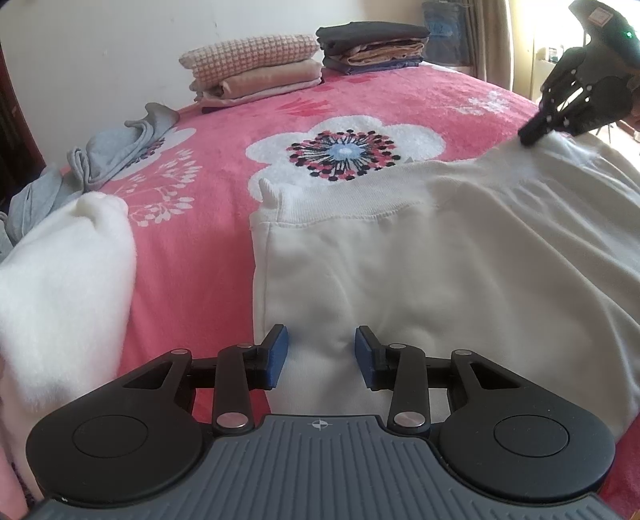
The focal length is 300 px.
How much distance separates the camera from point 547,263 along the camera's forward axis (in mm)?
155

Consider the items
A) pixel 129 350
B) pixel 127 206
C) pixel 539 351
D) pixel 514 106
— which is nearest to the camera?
pixel 539 351

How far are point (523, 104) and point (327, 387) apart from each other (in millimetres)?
592

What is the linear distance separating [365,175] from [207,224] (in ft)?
0.52

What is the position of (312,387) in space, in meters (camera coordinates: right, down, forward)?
(-0.004, 0.058, 0.131)

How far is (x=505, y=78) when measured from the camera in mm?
1213

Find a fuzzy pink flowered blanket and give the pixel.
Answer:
[207,255]

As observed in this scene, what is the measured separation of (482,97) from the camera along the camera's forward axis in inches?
17.26

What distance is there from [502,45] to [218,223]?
1782mm

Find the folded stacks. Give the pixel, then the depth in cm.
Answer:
(255, 67), 54.2 cm

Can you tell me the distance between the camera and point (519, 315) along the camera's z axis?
14.3 cm

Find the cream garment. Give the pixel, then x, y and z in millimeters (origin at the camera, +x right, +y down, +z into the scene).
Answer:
(439, 261), at (76, -1, 183)

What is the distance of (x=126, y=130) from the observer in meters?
0.50

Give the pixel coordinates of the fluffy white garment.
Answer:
(59,280)

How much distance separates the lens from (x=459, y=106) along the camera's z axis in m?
0.41

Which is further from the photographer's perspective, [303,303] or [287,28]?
[287,28]

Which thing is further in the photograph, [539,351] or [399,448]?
[539,351]

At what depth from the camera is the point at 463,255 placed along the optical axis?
0.18 m

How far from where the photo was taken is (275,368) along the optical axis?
0.337 feet

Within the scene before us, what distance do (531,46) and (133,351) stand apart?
85.46 inches

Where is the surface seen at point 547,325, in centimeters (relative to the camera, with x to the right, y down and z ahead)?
(13.0, 3.6, 13.4)
